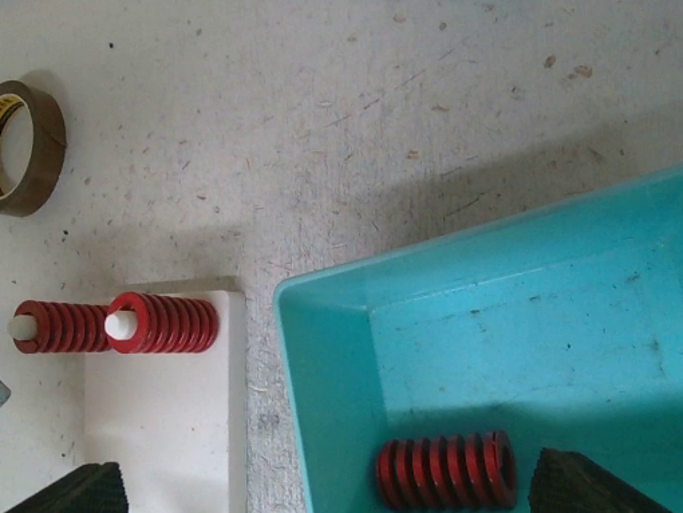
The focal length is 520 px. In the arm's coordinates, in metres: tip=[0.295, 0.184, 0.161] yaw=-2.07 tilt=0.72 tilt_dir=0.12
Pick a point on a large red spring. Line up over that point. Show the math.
Large red spring: pixel (453, 472)
Going straight down, the gripper lands at: (481, 407)
Offset right in the image ≈ -0.006 m
Offset up in the image ≈ -0.023 m
Image right, in the arm's axes = (cos(yaw), sin(yaw)) = (cos(-2.07), sin(-2.07)) = (-0.479, -0.878)
Image up, in the arm's axes = (-sin(yaw), cos(yaw)) = (0.878, -0.479)
Move = offset right * image right + offset up * image up = -0.006 * (-0.479, -0.878) + (-0.023) * (0.878, -0.479) = (-0.017, 0.016) m
New position = tip + move = (0.295, 0.184) + (-0.017, 0.016) = (0.278, 0.200) m
Length of the move = sqrt((-0.017)^2 + 0.016^2) = 0.023 m
Lined up to begin with (within 0.02 m)? 0.023 >= 0.02, so no
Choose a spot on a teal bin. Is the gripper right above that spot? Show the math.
Teal bin: pixel (577, 324)
Going straight down, the gripper lands at: (481, 407)
Offset right in the image ≈ 0.040 m
Offset up in the image ≈ 0.035 m
Image right, in the arm's axes = (cos(yaw), sin(yaw)) = (cos(-2.07), sin(-2.07)) = (-0.479, -0.878)
Image up, in the arm's axes = (-sin(yaw), cos(yaw)) = (0.878, -0.479)
Move = offset right * image right + offset up * image up = 0.040 * (-0.479, -0.878) + 0.035 * (0.878, -0.479) = (0.012, -0.052) m
New position = tip + move = (0.295, 0.184) + (0.012, -0.052) = (0.307, 0.132) m
Length of the move = sqrt(0.012^2 + (-0.052)^2) = 0.053 m
Lined up (within 0.02 m)? 0.053 >= 0.02, so no
